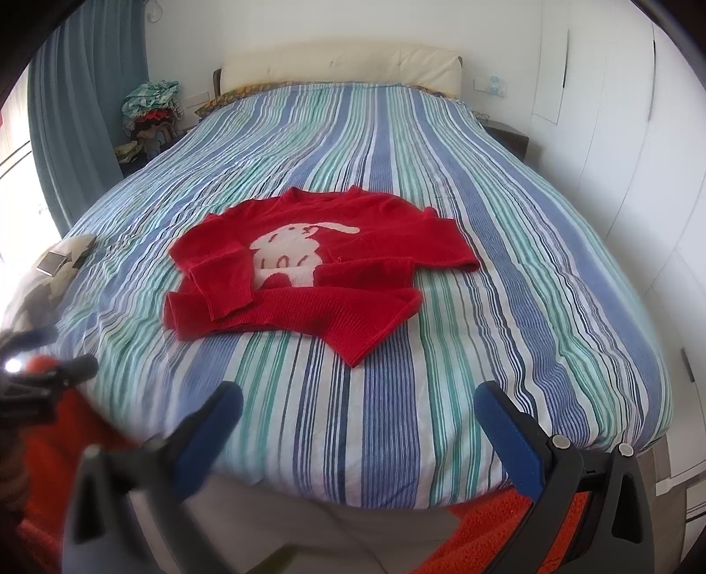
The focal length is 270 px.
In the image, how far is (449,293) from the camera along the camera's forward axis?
0.350 metres

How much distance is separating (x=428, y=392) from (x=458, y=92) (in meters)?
1.806

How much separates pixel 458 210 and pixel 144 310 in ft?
1.955

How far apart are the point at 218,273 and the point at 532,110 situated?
226.5cm

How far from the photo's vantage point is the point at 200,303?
0.339 metres

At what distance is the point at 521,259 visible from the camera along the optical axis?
1.334 ft

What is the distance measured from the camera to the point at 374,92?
1.290 metres

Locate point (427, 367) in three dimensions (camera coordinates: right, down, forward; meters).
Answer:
(0.080, 0.085, 0.278)

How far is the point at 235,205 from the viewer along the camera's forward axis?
0.549 m

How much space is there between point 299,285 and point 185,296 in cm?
17.1

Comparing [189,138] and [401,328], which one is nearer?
[401,328]

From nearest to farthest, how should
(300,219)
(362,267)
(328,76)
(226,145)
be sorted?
(362,267) < (300,219) < (226,145) < (328,76)

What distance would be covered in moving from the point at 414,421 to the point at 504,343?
0.150 metres

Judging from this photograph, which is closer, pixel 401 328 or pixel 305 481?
pixel 305 481

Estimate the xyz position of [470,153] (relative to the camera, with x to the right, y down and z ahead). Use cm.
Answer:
(39.1, -45.3, 78.3)

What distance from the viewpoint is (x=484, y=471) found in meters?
0.186

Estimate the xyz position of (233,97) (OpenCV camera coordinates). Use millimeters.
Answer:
(-783, -1257, 1363)

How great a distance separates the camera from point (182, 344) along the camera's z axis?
0.288 m

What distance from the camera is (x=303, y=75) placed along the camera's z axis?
1.304 metres

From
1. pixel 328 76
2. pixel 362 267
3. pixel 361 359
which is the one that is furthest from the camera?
pixel 328 76

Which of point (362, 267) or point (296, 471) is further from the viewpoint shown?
point (362, 267)

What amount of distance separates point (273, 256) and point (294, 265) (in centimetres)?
4.5

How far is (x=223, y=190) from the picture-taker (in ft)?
2.035
